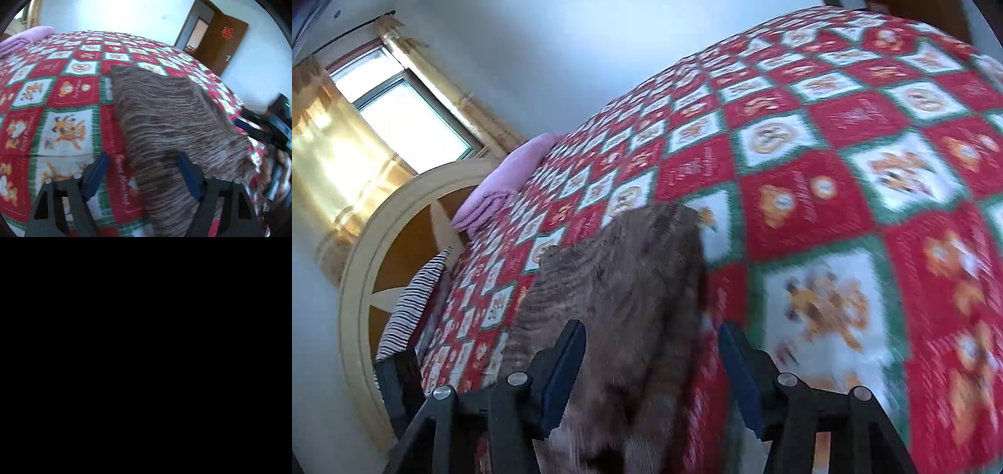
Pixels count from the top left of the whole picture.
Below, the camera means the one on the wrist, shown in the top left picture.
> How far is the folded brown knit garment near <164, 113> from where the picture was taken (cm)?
15.0 cm
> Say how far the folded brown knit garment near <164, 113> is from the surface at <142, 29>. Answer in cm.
206.1 cm
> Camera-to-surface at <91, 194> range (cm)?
6.2 cm
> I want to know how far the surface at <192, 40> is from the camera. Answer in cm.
312.9 cm
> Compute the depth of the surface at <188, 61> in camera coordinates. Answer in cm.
60.6 cm
